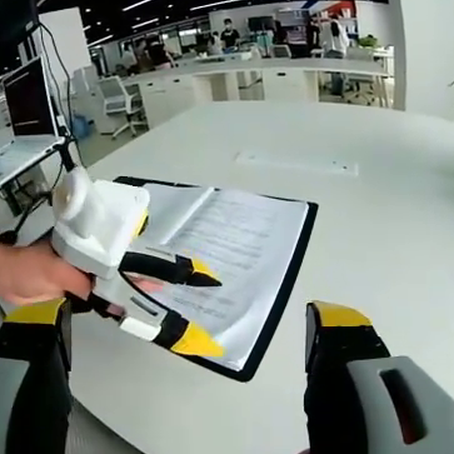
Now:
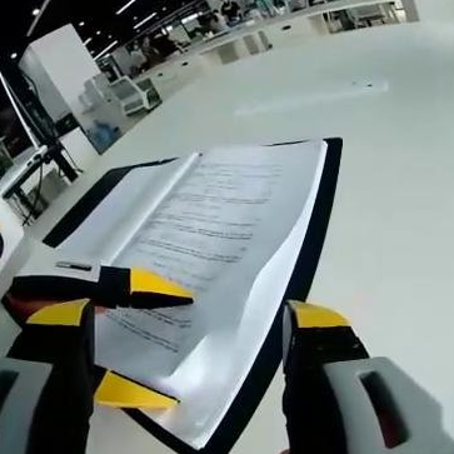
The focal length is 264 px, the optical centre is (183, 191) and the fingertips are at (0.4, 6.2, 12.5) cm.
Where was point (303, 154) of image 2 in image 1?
[292, 209]
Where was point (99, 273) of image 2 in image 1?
[175, 258]
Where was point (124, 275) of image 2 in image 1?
[188, 262]
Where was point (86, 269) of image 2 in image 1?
[167, 254]
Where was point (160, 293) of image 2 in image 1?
[209, 276]
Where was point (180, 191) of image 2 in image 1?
[204, 216]
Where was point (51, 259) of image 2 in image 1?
[142, 243]
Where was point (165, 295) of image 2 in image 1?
[211, 278]
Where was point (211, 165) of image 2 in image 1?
[227, 202]
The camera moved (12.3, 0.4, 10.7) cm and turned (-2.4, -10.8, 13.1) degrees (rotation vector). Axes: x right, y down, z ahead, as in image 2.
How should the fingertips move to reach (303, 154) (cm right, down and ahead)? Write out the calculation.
Match in image 1: (292, 209)
Lens distortion: large, but it has little effect on this depth
Without the rotation = (292, 209) rotated by (2.4, 10.8, -13.1) degrees = (356, 165)
Shift in x = 356 - 303 = 53 px
Pixels from centre = 356 - 183 = 173 px
Depth = (focal length * move right - pixels from centre * move ahead) / shift = (264 * 12.3 - 173 * 10.7) / 53 = (3247.2 - 1851.1) / 53 = 1396.1 / 53 = 26.3 cm
Right of the camera ≈ 13.0 cm
Down from the camera ≈ -4.0 cm
Offset = (right, down, depth) - fingertips = (13.0, -4.0, 26.3) - (0.4, 6.2, 12.5) = (12.6, -10.2, 13.8) cm
Would the fingertips close on that exact spot? no
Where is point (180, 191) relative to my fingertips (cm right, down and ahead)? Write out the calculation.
Match in image 1: (204, 216)
Lens distortion: small
Without the rotation = (204, 216) rotated by (2.4, 10.8, -13.1) degrees = (259, 194)
Shift in x = 259 - 180 = 79 px
Pixels from centre = 259 - 183 = 76 px
Depth = (focal length * move right - pixels from centre * move ahead) / shift = (264 * 12.3 - 76 * 10.7) / 79 = (3247.2 - 813.2) / 79 = 2434 / 79 = 30.8 cm
Right of the camera = (x - centre x) * depth / focal length = (180 - 183) * 30.8 / 264 = -0.4 cm
Down from the camera = (y - centre y) * depth / focal length = (191 - 191) * 30.8 / 264 = 0.0 cm
Offset = (right, down, depth) - fingertips = (-0.4, 0.0, 30.8) - (0.4, 6.2, 12.5) = (-0.8, -6.2, 18.3) cm
Would the fingertips close on that exact spot? no
